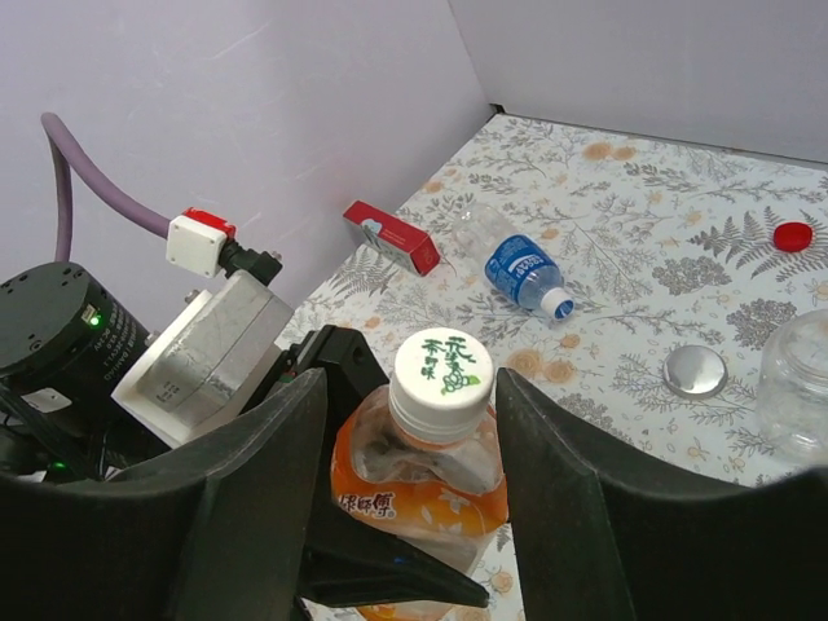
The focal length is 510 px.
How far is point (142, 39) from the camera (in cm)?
57.5
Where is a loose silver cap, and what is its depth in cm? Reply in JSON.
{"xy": [694, 369], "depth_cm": 46.7}
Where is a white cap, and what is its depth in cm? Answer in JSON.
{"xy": [440, 366], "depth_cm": 14.7}
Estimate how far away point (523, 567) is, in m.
0.107
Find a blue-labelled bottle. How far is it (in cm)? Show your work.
Location: (522, 272)
Edges: (493, 285), (534, 244)
Size in pixels = sqrt((534 - 493)^2 + (285 - 244)^2) = 58 px
Actual size: about 6.7 cm
Distance from the camera = focal length * actual size / size in pixels = 510 * 6.7 / 58 = 58.9 cm
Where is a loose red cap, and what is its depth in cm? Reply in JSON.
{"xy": [791, 234], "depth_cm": 50.4}
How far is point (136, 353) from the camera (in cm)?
21.5
